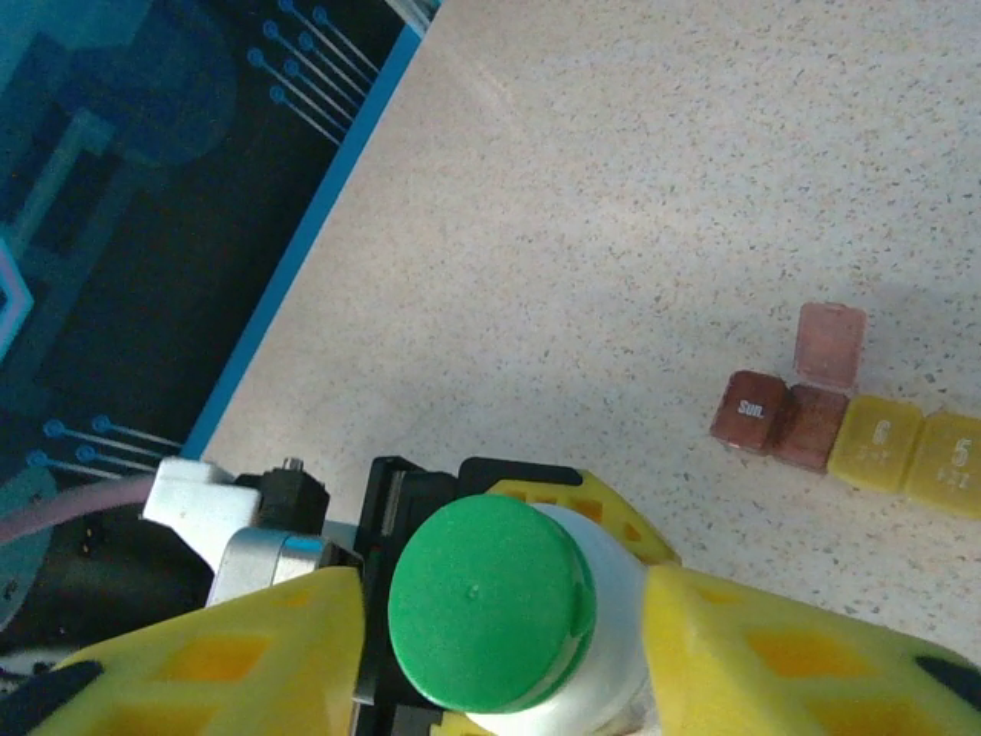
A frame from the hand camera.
Direction to move the gripper sideways, away from the yellow container at column 908, row 450: left.
In camera directions, the yellow container at column 908, row 450 must be moved to the dark red container at column 779, row 419 by 36 millimeters to the left, 10 millimeters up and 41 millimeters forward.
